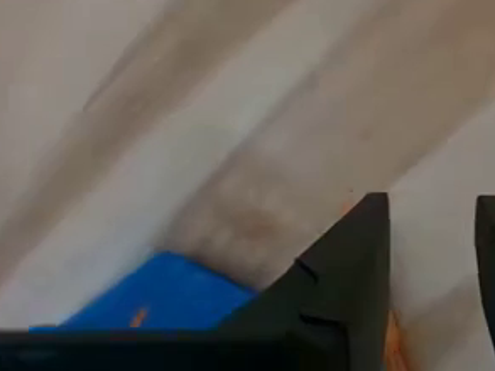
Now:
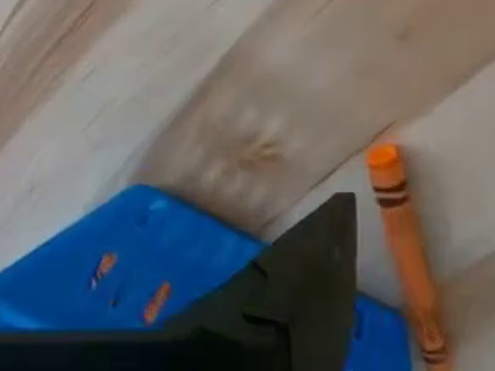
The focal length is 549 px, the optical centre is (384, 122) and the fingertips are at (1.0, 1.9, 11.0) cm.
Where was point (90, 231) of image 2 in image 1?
[125, 290]
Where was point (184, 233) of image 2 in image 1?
[201, 288]
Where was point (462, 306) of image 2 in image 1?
[421, 344]
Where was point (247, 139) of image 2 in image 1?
[249, 214]
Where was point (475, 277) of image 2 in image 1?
[431, 319]
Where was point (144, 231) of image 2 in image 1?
[170, 288]
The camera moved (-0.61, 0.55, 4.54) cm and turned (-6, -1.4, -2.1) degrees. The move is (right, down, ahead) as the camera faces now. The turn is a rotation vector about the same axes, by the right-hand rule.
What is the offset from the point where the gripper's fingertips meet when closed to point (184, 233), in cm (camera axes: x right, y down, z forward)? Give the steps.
Match in image 1: (201, 288)
Lens distortion: small
Without the rotation = (201, 288) rotated by (6, 1.4, 2.1) degrees = (215, 220)
Parallax in x = 215 − 184 = 31 px
Pixels from centre = 215 − 384 = -169 px
Depth = (focal length × move right − pixels from centre × move ahead) / parallax = (549 × (-0.61) − (-169) × 4.54) / 31 = (-334.89 − (-767.26)) / 31 = 432.37 / 31 = 13.9 cm
Right of the camera = (x − centre x) × depth / focal length = (184 − 384) × 13.9 / 549 = -5.1 cm
Down from the camera = (y − centre y) × depth / focal length = (233 − 122) × 13.9 / 549 = 2.8 cm
Offset = (right, down, depth) − fingertips = (-5.1, 2.8, 13.9) − (1.0, 1.9, 11.0) = (-6.1, 0.9, 2.9) cm
Between the fingers? no
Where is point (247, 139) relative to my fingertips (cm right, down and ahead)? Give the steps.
Match in image 1: (249, 214)
Lens distortion: small
Without the rotation = (249, 214) rotated by (6, 1.4, 2.1) degrees = (262, 151)
Parallax in x = 262 − 247 = 15 px
Pixels from centre = 262 − 384 = -122 px
Depth = (focal length × move right − pixels from centre × move ahead) / parallax = (549 × (-0.61) − (-122) × 4.54) / 15 = (-334.89 − (-553.88)) / 15 = 218.99 / 15 = 14.6 cm
Right of the camera = (x − centre x) × depth / focal length = (247 − 384) × 14.6 / 549 = -3.6 cm
Down from the camera = (y − centre y) × depth / focal length = (139 − 122) × 14.6 / 549 = 0.5 cm
Offset = (right, down, depth) − fingertips = (-3.6, 0.5, 14.6) − (1.0, 1.9, 11.0) = (-4.6, -1.4, 3.6) cm
Between the fingers? no
